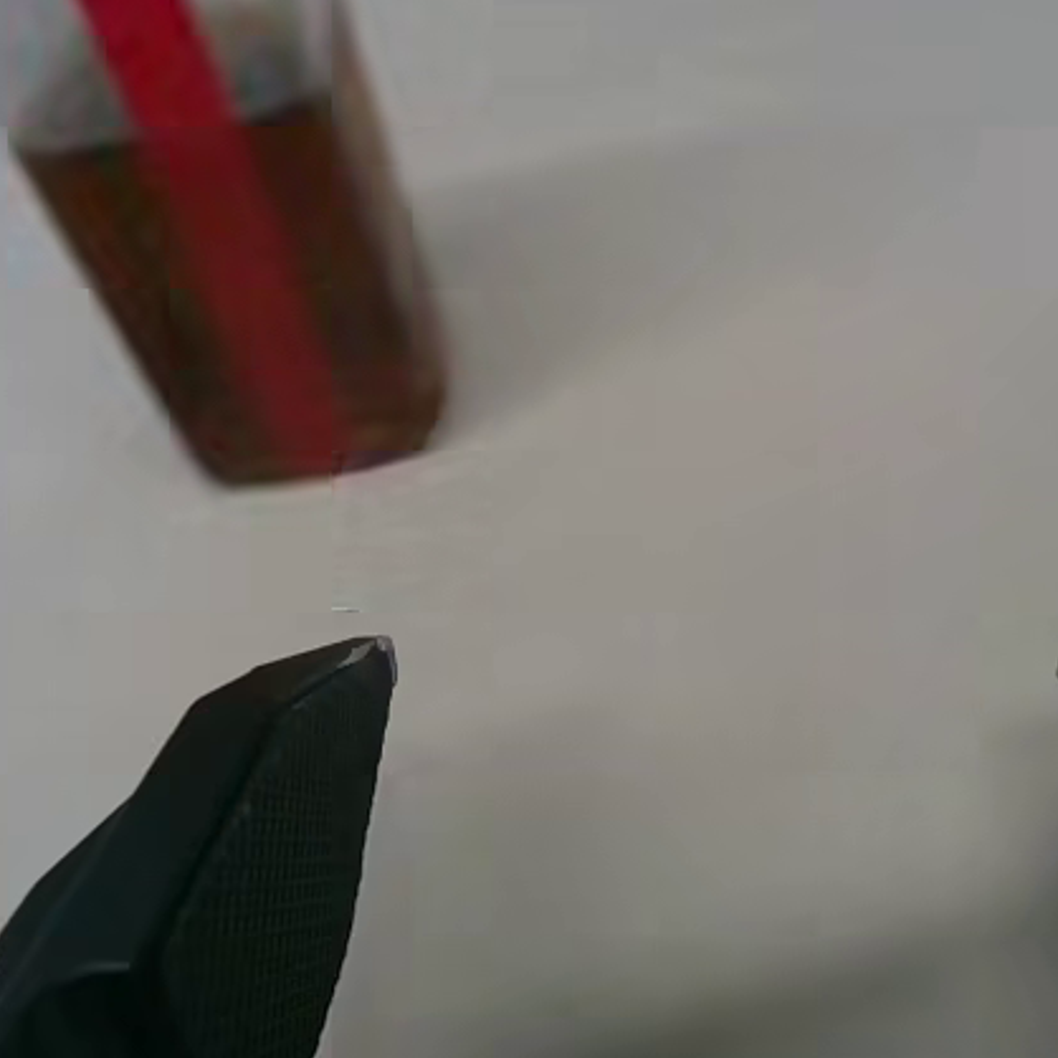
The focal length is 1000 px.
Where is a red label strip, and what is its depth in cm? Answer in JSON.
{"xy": [135, 3], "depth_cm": 11.7}
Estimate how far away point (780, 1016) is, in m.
0.105
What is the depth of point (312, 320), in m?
0.150
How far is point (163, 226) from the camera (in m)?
0.134
